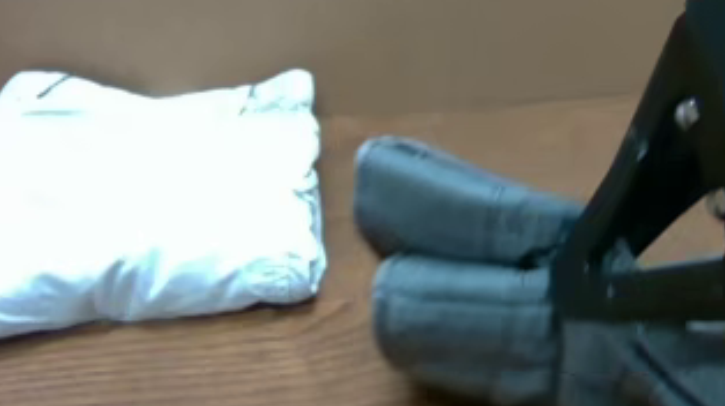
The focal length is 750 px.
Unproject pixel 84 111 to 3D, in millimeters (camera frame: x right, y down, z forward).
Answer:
(-194, -65, 580)

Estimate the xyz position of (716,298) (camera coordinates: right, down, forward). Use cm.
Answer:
(7.1, 1.9, 14.1)

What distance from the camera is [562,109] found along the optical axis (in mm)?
587

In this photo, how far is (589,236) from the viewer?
183 mm

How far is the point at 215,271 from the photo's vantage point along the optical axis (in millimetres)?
402

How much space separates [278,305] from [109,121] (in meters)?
0.24

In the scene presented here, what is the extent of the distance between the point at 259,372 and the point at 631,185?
249mm

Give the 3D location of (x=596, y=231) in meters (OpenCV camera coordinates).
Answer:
(0.058, 0.007, 0.180)

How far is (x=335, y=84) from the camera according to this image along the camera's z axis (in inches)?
24.13

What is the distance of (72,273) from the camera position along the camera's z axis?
411mm

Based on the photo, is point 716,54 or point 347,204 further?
point 347,204

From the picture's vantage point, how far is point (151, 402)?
37.0cm

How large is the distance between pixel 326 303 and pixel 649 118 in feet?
0.91

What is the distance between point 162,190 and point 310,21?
18.8 cm

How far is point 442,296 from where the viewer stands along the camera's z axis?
0.739 feet

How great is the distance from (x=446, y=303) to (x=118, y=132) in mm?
397

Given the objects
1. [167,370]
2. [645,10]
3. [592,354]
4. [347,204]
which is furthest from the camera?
[645,10]

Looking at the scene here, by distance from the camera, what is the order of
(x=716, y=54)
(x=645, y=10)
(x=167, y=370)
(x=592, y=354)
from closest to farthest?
(x=716, y=54)
(x=592, y=354)
(x=167, y=370)
(x=645, y=10)

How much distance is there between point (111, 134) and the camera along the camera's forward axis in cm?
56.4

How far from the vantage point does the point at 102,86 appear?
61.6 cm

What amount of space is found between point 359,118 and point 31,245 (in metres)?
0.27

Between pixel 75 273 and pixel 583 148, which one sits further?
pixel 583 148
